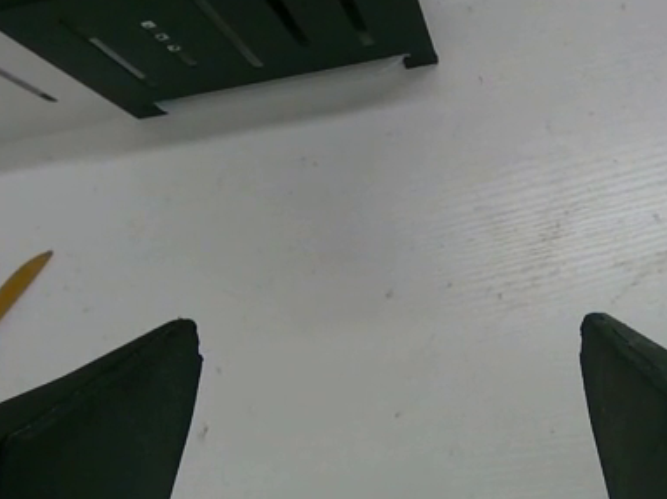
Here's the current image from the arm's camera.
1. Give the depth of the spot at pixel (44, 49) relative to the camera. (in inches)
About 13.6 inches.
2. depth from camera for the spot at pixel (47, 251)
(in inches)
Close to 17.3 inches.
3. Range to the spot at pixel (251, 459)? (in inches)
It's about 14.9 inches away.
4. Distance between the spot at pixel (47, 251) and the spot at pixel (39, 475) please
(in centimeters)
I'd say 37.4 centimeters.
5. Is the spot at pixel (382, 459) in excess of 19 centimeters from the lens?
Yes
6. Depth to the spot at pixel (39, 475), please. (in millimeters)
91 millimeters from the camera.
